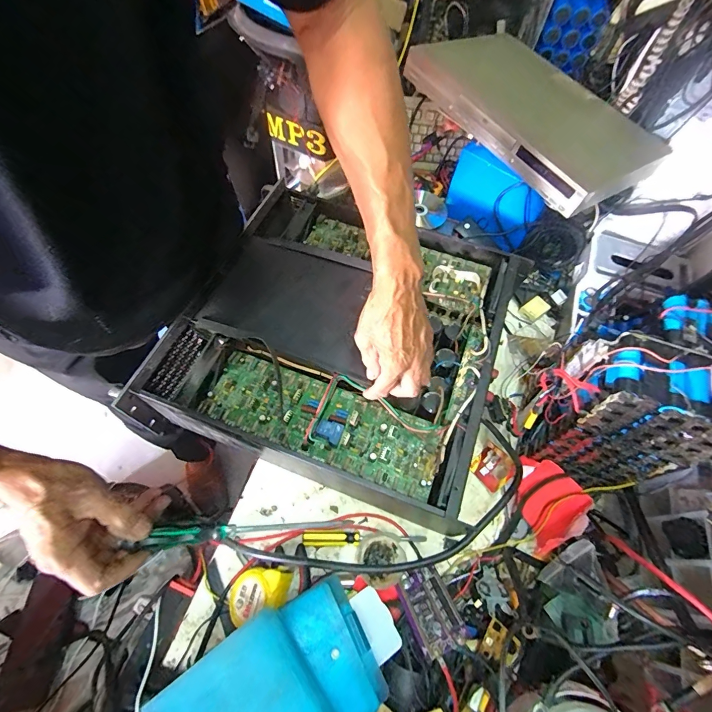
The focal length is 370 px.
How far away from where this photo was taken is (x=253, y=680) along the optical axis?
368 millimetres

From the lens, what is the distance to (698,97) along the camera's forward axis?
58.2cm

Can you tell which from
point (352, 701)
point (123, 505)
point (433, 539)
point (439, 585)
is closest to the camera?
point (123, 505)

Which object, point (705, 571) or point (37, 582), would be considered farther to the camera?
point (37, 582)

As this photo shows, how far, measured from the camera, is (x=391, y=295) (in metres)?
0.406

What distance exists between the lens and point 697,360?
35.5cm

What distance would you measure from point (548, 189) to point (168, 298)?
0.568 meters

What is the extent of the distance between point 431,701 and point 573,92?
3.076 ft

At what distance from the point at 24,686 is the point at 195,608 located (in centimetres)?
27.3

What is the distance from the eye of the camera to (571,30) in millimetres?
754

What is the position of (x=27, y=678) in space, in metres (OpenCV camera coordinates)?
(-0.448, 0.440, 0.512)

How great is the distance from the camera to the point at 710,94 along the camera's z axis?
56.8cm

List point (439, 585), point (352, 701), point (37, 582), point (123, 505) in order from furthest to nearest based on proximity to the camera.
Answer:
point (37, 582) → point (439, 585) → point (352, 701) → point (123, 505)

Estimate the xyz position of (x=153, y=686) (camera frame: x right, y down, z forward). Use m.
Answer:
(-0.227, 0.370, 0.420)

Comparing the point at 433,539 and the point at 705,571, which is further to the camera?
the point at 433,539

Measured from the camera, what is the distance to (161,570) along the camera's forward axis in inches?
24.92

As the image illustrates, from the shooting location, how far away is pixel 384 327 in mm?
419

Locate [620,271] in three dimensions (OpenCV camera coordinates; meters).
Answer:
(0.461, -0.148, 0.655)

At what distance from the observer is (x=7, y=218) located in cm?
24.7

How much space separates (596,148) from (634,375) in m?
0.434

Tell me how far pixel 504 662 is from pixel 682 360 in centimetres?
38.2

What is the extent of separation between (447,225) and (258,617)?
718 millimetres

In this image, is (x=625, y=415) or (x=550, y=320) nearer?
(x=625, y=415)
